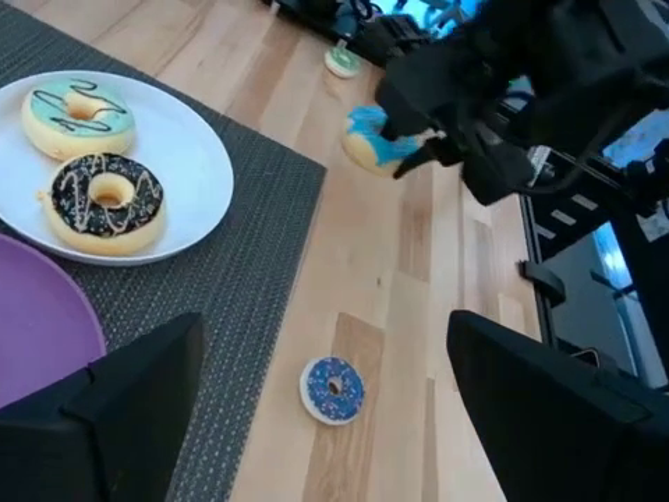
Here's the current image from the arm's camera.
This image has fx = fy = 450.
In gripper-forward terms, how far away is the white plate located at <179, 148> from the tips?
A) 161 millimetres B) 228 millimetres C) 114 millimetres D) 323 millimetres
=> D)
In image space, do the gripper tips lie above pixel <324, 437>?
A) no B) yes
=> B)
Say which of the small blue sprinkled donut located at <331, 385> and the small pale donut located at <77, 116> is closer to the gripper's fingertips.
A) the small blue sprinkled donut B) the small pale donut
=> A)
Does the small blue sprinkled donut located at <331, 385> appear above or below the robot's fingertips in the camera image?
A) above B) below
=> B)
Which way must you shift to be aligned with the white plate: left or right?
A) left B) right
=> A)
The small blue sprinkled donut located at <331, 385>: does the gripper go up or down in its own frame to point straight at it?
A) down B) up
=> A)
